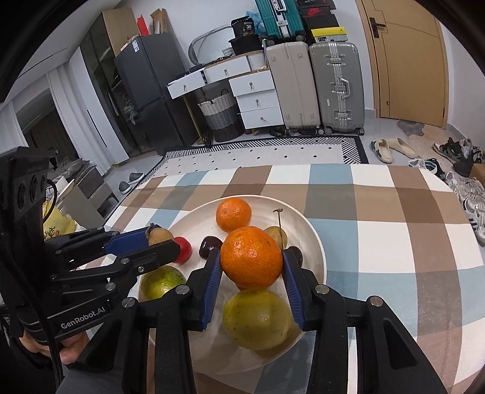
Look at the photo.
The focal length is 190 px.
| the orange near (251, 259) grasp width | 4.0 centimetres. |
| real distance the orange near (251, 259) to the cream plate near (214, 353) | 10.6 centimetres. |
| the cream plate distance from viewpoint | 12.4 centimetres. |
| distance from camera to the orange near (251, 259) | 10.0 centimetres. |
